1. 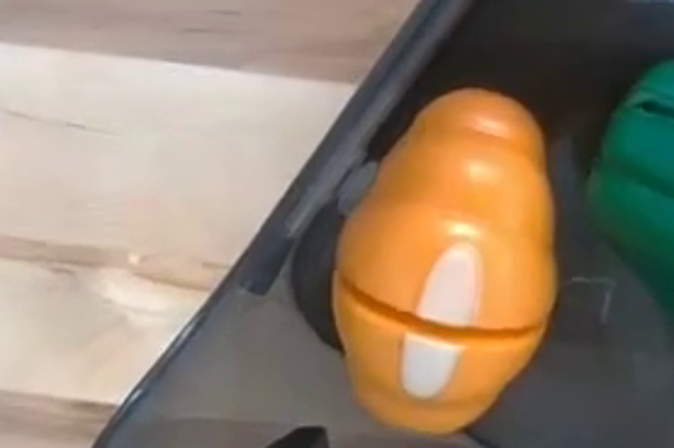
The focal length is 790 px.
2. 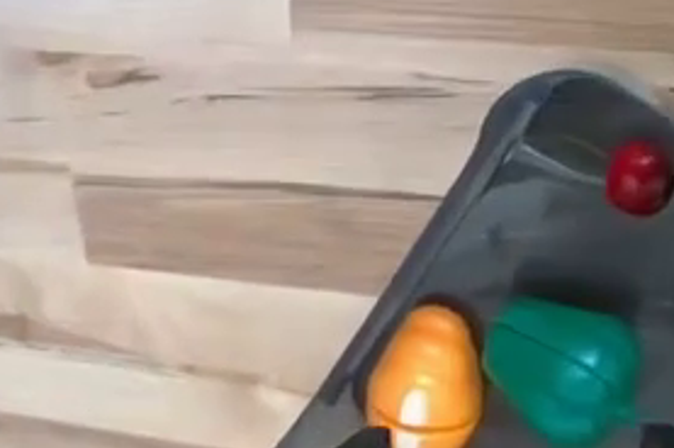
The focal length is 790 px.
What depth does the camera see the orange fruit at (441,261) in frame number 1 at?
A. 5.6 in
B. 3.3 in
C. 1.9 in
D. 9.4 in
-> A
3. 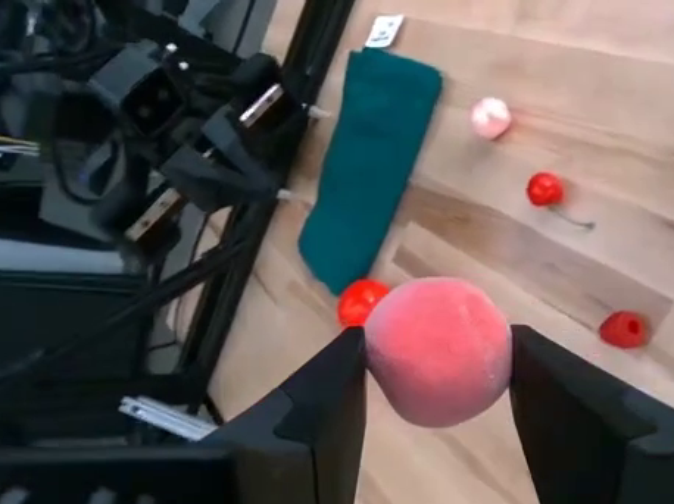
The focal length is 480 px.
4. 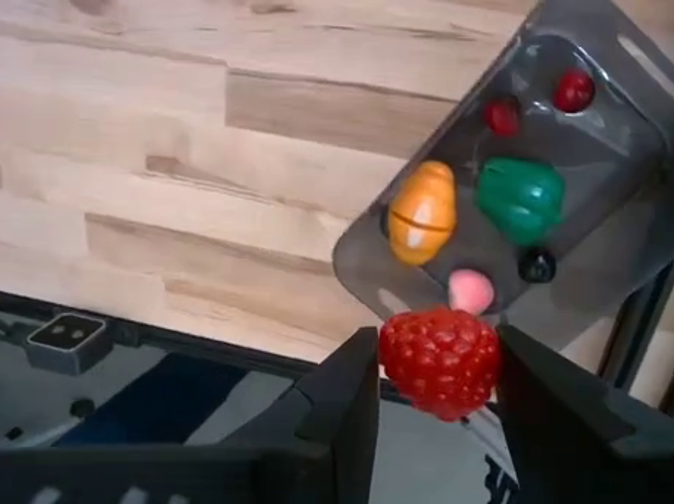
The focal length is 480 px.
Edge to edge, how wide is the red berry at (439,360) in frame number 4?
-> 1.1 in
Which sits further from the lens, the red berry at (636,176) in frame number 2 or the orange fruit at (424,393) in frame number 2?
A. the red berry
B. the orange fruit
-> B
